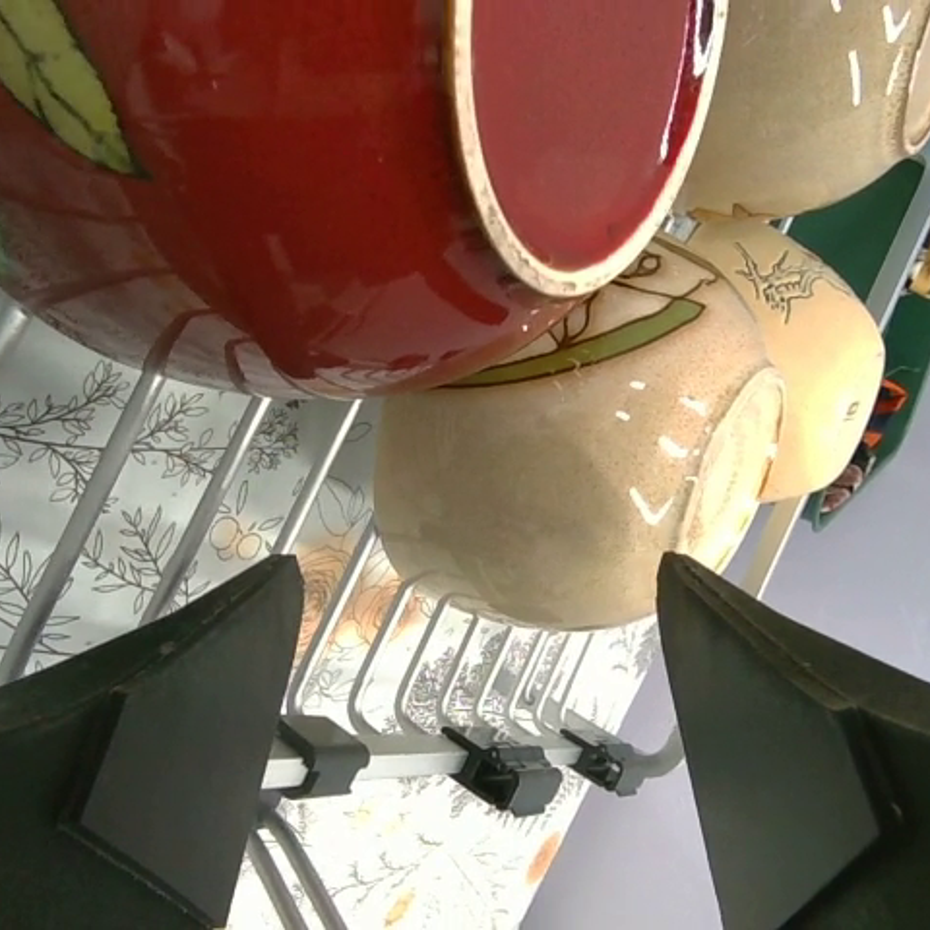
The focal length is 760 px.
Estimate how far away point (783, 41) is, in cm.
18.0
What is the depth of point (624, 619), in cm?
17.6
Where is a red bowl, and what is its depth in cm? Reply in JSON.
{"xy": [338, 198], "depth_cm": 7.2}
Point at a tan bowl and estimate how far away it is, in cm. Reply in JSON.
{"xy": [824, 340], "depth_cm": 24.4}
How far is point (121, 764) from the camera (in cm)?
7.8
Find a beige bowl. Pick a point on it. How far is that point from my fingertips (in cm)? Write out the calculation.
Where the fingertips would meet: pixel (475, 571), depth ≈ 14.9 cm
Beige bowl: pixel (541, 479), depth ≈ 15.1 cm
Forward = object depth − fingertip depth = 15.1 − 14.9 = 0.2 cm
Right of the fingertips ≈ 1.3 cm
Down from the fingertips ≈ -1.8 cm
Total distance = √(forward² + right² + down²) = √(0.2² + 1.3² + (-1.8)²) = 2.2 cm
